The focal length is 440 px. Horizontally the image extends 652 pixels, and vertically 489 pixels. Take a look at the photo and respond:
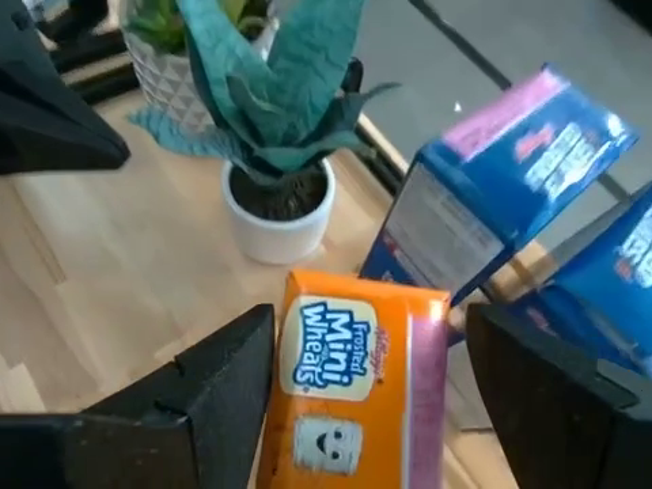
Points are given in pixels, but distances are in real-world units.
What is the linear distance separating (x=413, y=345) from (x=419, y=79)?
1.805 m

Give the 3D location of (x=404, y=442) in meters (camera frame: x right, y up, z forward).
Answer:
(0.016, -0.041, 0.090)

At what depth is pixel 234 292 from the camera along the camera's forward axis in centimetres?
40.6

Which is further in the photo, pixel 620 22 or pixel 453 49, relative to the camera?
pixel 620 22

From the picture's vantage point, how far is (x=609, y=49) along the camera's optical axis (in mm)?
1991

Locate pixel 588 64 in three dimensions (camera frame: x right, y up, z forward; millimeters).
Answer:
(1170, 801, 1922)

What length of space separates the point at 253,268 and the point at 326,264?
0.229 ft

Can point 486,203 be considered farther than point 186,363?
Yes

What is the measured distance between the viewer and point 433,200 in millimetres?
136

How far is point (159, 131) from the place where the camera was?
0.240 metres

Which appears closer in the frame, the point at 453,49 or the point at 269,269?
the point at 269,269

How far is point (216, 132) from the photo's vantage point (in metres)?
0.318

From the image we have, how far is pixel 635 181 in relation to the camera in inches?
64.63

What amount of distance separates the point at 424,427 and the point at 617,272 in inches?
2.85

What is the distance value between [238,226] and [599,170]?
289mm

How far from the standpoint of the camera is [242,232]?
1.251ft

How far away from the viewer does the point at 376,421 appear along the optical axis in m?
0.091

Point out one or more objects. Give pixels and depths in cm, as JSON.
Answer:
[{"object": "orange box", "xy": [360, 367], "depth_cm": 9.3}]
